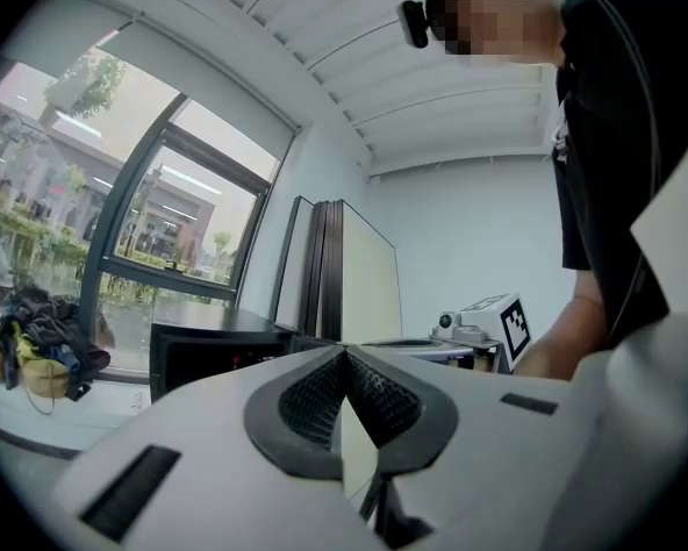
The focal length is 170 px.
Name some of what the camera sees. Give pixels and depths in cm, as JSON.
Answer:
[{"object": "fridge", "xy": [215, 352], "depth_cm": 45.6}]

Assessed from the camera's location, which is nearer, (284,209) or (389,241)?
(284,209)

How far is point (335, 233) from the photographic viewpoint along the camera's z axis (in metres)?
0.971

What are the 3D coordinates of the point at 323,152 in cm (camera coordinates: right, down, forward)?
(-17.5, -105.1, 129.9)

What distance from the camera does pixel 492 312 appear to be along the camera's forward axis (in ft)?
0.487

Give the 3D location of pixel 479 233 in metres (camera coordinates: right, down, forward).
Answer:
(1.149, -0.345, 1.244)

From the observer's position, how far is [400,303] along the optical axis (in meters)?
1.521

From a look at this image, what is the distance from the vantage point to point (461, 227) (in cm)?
133.4

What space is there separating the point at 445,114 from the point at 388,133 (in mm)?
597

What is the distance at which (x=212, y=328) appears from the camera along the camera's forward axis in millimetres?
330

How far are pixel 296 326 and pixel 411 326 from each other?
3.145 ft

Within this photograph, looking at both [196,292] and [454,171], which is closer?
[196,292]

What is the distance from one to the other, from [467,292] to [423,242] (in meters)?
0.583

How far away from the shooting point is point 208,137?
2.581ft

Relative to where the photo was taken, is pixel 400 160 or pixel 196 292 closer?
pixel 196 292

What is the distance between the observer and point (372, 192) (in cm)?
191.7

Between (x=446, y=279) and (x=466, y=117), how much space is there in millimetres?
1494

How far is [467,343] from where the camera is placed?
151mm
